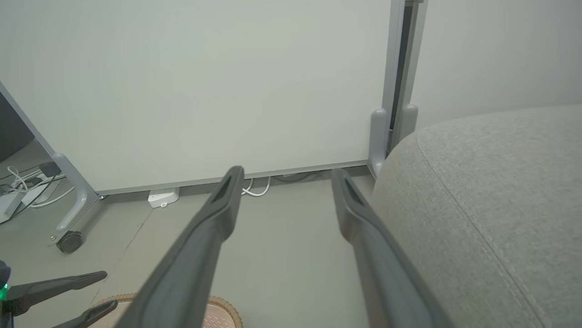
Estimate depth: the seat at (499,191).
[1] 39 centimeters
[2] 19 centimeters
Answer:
2
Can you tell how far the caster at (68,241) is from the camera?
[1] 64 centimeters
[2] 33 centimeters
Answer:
1
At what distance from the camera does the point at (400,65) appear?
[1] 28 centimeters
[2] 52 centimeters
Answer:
2
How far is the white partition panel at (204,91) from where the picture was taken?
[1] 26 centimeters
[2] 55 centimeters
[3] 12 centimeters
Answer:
2
